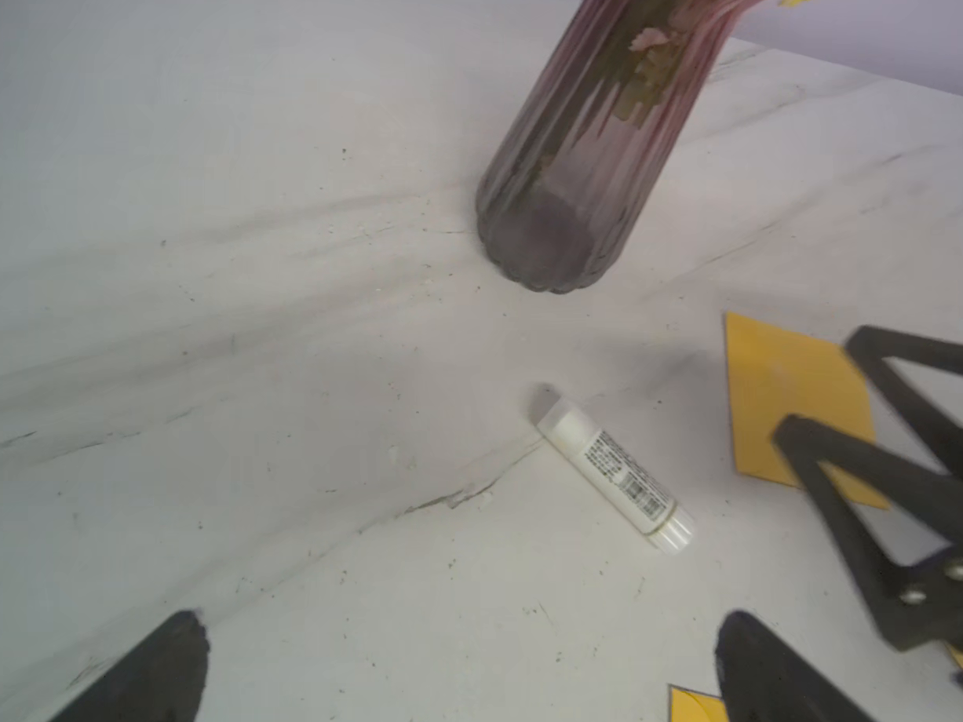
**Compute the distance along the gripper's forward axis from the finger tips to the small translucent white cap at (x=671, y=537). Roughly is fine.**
0.15 m from the fingertips.

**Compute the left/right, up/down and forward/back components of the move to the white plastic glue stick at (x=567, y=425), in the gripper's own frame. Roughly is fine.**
You'd move 0.05 m right, 0.08 m down and 0.18 m forward.

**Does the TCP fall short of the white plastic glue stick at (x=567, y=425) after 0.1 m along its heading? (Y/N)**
Y

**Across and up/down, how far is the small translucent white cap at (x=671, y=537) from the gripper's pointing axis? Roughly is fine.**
You'd move 0.11 m right and 0.14 m down.

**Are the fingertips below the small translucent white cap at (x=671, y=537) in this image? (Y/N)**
Y.

